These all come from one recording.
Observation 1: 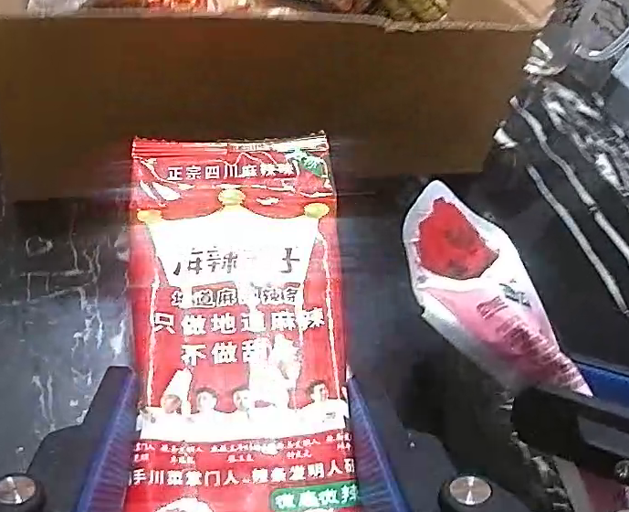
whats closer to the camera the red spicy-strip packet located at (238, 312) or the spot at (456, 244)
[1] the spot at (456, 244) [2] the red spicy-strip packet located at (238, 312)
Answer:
2
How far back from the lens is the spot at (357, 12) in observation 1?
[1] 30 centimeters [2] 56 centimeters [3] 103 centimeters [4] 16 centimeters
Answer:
1
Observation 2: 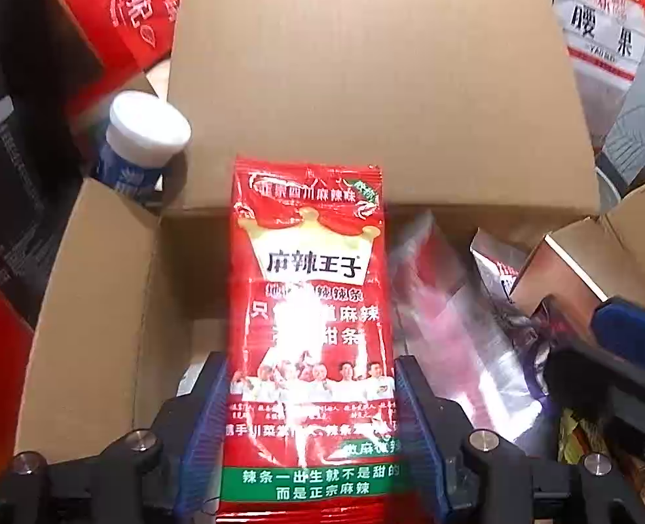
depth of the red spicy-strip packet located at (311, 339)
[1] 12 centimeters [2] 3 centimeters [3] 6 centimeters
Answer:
1
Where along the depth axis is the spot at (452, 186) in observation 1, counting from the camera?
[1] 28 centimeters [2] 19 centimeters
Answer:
1
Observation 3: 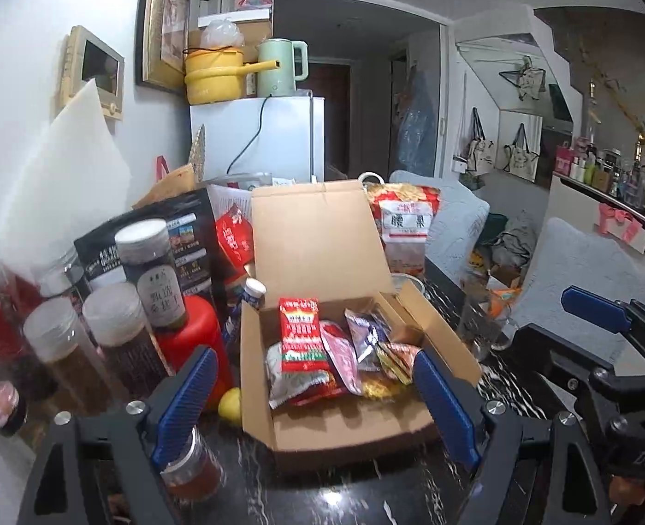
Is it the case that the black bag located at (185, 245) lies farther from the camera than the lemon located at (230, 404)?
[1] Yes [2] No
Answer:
1
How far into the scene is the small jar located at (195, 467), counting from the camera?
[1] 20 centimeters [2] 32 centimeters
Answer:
1
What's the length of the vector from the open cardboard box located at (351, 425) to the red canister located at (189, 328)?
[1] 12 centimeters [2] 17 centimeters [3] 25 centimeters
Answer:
3
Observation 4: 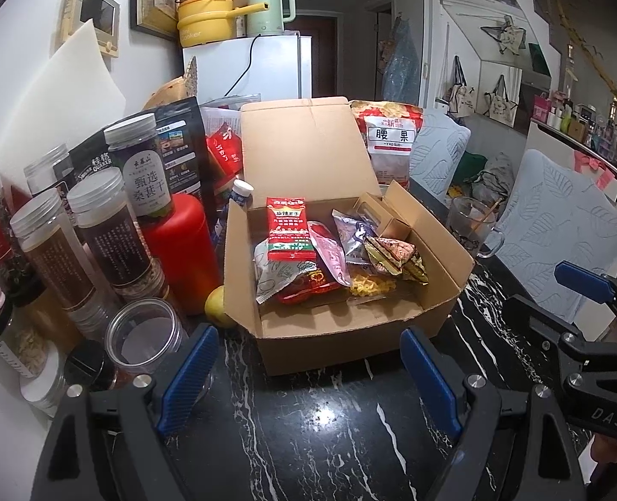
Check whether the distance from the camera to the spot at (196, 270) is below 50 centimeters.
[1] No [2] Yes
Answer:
2
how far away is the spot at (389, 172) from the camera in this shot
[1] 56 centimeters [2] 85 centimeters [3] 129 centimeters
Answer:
1
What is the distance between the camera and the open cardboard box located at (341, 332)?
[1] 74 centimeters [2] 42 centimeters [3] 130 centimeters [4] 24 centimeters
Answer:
4
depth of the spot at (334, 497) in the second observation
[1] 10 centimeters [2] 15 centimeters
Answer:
1
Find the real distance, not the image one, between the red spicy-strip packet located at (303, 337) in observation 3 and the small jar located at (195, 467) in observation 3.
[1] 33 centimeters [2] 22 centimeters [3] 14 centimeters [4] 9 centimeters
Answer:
2
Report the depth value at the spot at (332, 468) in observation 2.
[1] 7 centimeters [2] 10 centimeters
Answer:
2
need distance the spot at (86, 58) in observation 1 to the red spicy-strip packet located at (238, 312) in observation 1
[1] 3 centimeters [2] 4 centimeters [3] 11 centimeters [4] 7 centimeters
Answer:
3
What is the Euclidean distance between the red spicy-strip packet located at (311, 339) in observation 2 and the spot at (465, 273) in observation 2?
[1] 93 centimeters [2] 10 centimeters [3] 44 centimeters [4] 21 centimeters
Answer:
2
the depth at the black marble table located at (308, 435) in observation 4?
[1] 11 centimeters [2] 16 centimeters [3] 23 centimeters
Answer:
3
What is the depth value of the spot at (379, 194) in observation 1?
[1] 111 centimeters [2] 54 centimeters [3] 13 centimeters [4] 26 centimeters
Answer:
4
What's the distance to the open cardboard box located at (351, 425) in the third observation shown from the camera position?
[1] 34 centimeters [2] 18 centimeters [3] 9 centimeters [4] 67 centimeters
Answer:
1
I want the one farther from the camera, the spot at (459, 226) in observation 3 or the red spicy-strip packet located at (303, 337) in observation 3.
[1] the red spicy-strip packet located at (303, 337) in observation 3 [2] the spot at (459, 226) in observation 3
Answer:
2
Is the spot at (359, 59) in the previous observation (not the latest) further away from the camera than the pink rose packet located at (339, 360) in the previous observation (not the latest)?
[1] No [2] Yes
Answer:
2
